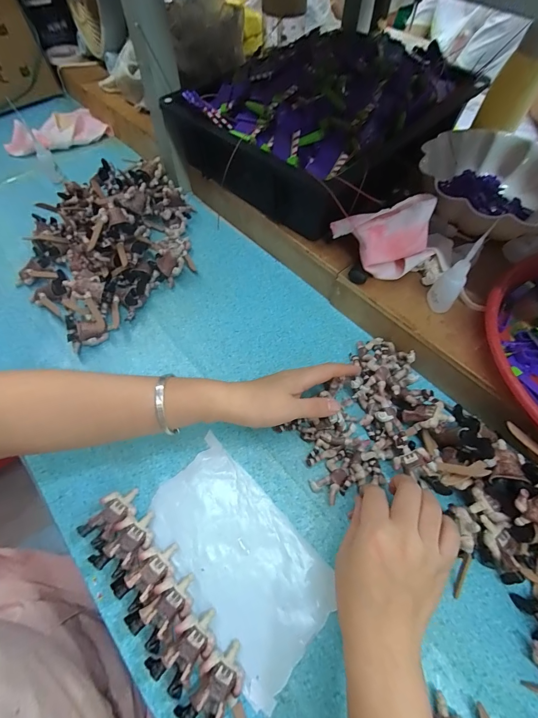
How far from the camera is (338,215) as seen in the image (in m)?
0.40

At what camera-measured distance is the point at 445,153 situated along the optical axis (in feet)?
1.62

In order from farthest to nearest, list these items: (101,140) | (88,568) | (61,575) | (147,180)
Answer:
(101,140), (147,180), (61,575), (88,568)

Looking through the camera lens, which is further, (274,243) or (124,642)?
(274,243)

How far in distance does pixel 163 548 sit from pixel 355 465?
8.29 inches

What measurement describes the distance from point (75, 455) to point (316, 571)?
0.28m

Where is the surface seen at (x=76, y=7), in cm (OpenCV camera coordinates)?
(-36.3, -66.3, 59.9)

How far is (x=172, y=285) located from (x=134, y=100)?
0.42 metres

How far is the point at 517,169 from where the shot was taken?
19.40 inches

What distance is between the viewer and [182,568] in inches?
12.07

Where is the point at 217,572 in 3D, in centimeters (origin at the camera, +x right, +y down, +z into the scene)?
(-5.0, 20.6, 30.6)

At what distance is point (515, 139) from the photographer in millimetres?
483

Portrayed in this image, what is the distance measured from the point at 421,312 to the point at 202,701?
1.388ft

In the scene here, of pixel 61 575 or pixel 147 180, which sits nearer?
pixel 61 575

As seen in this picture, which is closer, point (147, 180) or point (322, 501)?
point (322, 501)

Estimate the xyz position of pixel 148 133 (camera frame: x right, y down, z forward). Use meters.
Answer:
(-0.219, -0.408, 0.575)

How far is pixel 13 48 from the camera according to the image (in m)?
0.63

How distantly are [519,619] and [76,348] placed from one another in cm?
55.2

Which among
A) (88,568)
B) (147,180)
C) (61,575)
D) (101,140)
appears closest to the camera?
(88,568)

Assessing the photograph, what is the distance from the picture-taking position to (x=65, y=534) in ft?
1.05

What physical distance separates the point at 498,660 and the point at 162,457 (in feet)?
1.19

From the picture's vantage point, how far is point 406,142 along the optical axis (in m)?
0.42

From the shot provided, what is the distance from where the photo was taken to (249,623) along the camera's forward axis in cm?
28.5
